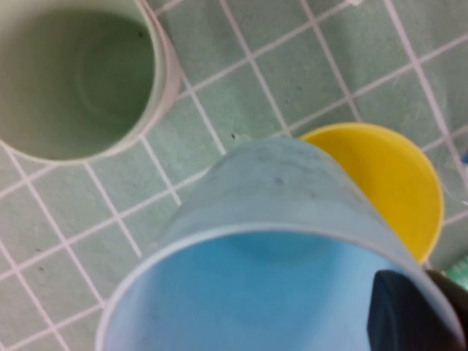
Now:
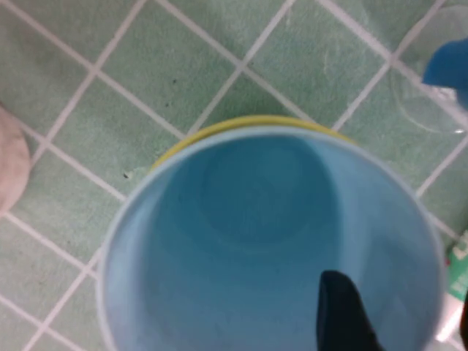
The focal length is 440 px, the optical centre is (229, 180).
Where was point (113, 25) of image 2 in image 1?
[278, 34]
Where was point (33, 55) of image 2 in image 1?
[214, 29]
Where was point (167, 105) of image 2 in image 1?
[286, 101]
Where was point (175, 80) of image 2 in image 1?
[300, 88]
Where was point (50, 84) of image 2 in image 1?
[215, 53]
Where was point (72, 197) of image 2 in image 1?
[189, 135]
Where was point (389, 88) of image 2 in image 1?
[437, 156]
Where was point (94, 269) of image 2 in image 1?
[177, 192]
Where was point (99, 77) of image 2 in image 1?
[250, 63]
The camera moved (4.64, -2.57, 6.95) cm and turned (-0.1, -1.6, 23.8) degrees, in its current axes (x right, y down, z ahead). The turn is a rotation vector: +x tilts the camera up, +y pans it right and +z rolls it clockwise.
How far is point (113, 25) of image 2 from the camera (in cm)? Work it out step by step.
Match in image 1: (278, 34)
Lens distortion: small
With the camera's turn undone = (278, 34) rotated by (0.1, 1.6, -23.8) degrees = (227, 23)
Disparity in x = 227 − 113 = 114 px
Pixels from centre = 227 − 229 = -2 px
Depth = (focal length × move right − pixels from centre × move ahead) ÷ disparity = (440 × 4.64 − (-2) × 6.95) ÷ 114 = (2041.6 − (-13.9)) ÷ 114 = 2055.5 ÷ 114 = 18.0 cm
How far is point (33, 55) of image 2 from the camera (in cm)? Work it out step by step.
Match in image 1: (214, 29)
Lens distortion: small
With the camera's turn undone = (214, 29) rotated by (0.1, 1.6, -23.8) degrees = (166, 45)
Disparity in x = 166 − 33 = 133 px
Pixels from centre = 166 − 229 = -63 px
Depth = (focal length × move right − pixels from centre × move ahead) ÷ disparity = (440 × 4.64 − (-63) × 6.95) ÷ 133 = (2041.6 − (-437.85)) ÷ 133 = 2479.45 ÷ 133 = 18.6 cm
